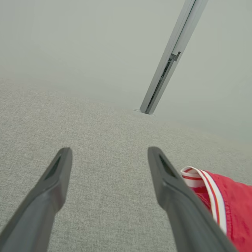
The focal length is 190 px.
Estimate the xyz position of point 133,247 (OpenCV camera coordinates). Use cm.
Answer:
(0.7, 11.6, 17.4)

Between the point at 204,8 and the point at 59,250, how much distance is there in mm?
808

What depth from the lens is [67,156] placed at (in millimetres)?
93

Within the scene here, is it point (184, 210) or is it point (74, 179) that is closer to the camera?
point (184, 210)

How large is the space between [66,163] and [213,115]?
935mm

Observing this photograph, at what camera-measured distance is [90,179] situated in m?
0.225

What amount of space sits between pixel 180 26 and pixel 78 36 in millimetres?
367

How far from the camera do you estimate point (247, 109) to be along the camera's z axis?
0.913 meters

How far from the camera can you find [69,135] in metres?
0.285

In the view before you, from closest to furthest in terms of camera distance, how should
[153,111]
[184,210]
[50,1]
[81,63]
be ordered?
[184,210] < [50,1] < [81,63] < [153,111]

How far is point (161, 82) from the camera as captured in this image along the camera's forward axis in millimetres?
822

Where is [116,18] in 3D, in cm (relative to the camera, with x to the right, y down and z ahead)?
(-3.4, -36.9, 67.9)

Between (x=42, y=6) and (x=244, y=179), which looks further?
(x=42, y=6)

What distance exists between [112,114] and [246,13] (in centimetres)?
66.5

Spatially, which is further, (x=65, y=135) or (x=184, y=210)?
(x=65, y=135)

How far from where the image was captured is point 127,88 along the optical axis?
0.811m

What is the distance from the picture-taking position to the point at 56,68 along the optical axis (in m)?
0.742

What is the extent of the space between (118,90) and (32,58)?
0.352m

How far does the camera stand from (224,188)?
9.26 inches

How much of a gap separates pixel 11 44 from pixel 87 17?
294mm

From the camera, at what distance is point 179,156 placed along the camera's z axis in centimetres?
33.7

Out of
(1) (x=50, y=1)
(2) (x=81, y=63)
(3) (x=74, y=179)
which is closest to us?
(3) (x=74, y=179)

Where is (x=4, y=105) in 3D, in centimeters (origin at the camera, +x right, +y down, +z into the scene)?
(-20.3, -3.5, 30.8)
